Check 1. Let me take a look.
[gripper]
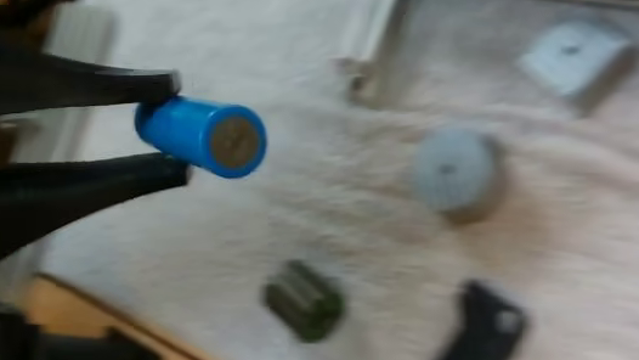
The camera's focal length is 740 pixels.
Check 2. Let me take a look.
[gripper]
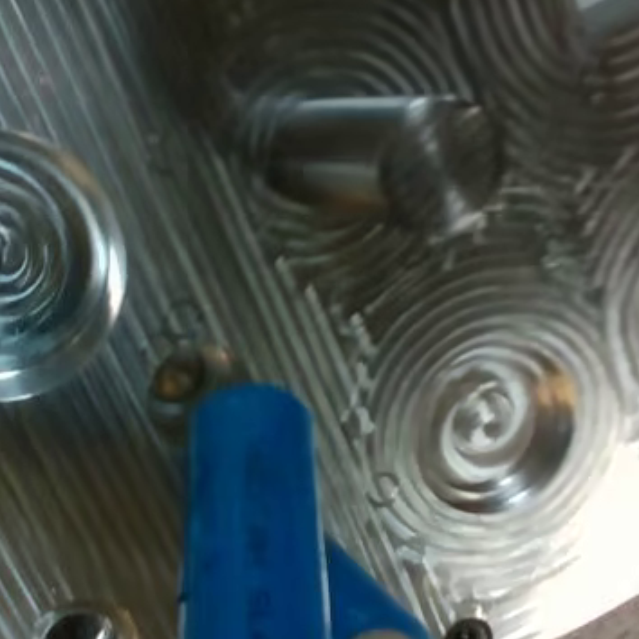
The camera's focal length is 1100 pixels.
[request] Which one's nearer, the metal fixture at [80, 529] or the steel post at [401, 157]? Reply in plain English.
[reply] Pretty sure it's the steel post.
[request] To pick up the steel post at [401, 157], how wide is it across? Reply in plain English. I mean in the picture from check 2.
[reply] I'd estimate 16 millimetres.
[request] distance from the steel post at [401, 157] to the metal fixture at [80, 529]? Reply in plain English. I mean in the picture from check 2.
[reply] Best guess: 82 millimetres.
